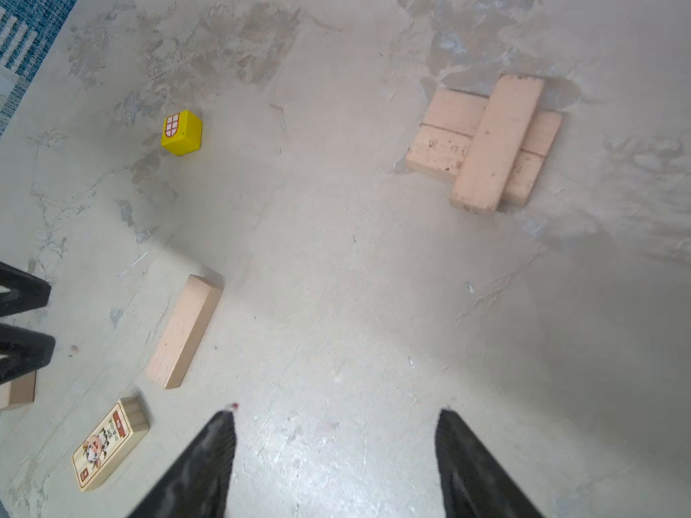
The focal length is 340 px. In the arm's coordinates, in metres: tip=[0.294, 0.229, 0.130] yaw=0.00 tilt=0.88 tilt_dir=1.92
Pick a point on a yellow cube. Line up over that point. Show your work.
Yellow cube: pixel (181, 125)
Spot straight below the gripper: (408, 401)
Offset right in the picture: about -0.180 m
Offset up in the picture: about 0.208 m
Picture right, in the arm's axes = (cos(yaw), sin(yaw)) = (cos(0.00), sin(0.00)) = (1.000, 0.000)
Picture up, in the arm's axes = (-sin(yaw), cos(yaw)) = (0.000, 1.000)
Move = offset right * picture right + offset up * picture up = -0.180 * (1.000, 0.000) + 0.208 * (0.000, 1.000) = (-0.180, 0.208) m
Target = tip + move = (0.294, 0.229) + (-0.180, 0.208) = (0.114, 0.437) m
Length of the move = sqrt((-0.180)^2 + 0.208^2) = 0.275 m
Already lined up (within 0.02 m)? 0.275 >= 0.02, so no
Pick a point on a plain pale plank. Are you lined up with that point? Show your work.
Plain pale plank: pixel (497, 140)
Spot straight below the gripper: (408, 401)
Offset right in the picture: about 0.064 m
Offset up in the picture: about 0.125 m
Picture right, in the arm's axes = (cos(yaw), sin(yaw)) = (cos(0.00), sin(0.00)) = (1.000, 0.000)
Picture up, in the arm's axes = (-sin(yaw), cos(yaw)) = (0.000, 1.000)
Move = offset right * picture right + offset up * picture up = 0.064 * (1.000, 0.000) + 0.125 * (0.000, 1.000) = (0.064, 0.125) m
Target = tip + move = (0.294, 0.229) + (0.064, 0.125) = (0.358, 0.354) m
Length of the move = sqrt(0.064^2 + 0.125^2) = 0.140 m
Lined up (within 0.02 m)? 0.140 >= 0.02, so no
